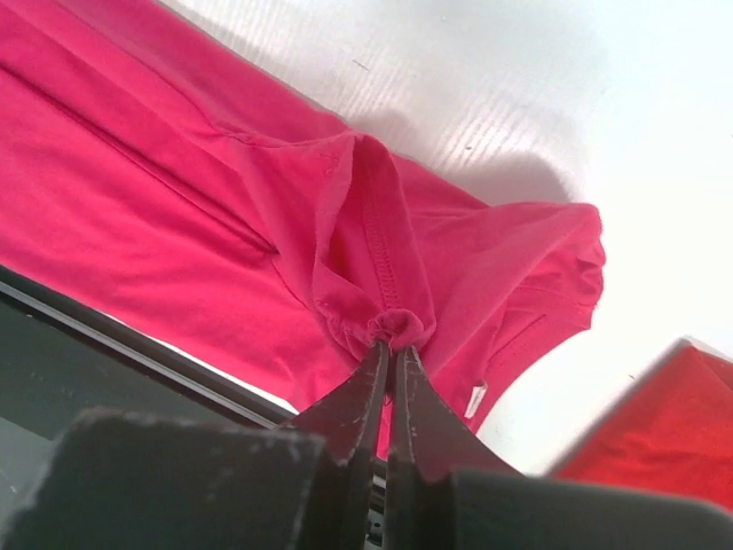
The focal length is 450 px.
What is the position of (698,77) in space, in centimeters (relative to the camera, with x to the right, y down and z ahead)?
(20.0, -12.3, 26.8)

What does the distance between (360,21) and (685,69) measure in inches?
7.77

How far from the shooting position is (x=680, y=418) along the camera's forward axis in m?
0.334

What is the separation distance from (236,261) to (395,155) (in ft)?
0.453

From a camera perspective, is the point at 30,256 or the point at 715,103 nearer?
the point at 715,103

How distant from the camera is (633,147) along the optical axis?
285 millimetres

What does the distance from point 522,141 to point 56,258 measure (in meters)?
0.354

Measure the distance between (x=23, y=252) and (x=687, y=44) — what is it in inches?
18.58

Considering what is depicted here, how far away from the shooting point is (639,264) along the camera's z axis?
31.5 cm

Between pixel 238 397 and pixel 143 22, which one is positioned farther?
pixel 238 397

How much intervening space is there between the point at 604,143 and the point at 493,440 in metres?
0.250

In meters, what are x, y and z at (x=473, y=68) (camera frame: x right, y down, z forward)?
(0.064, -0.129, 0.268)

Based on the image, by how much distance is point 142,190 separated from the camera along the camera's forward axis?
0.318 m

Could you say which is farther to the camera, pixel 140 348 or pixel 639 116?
pixel 140 348

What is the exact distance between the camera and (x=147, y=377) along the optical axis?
371 mm

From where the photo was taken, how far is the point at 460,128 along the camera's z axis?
0.282m

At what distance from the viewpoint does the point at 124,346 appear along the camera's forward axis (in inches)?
14.16

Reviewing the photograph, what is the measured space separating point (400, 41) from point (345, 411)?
0.243 metres

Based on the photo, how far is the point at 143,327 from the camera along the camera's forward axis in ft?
1.154

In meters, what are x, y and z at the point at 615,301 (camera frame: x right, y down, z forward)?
(0.182, 0.015, 0.326)

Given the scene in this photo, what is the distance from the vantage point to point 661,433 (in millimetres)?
343
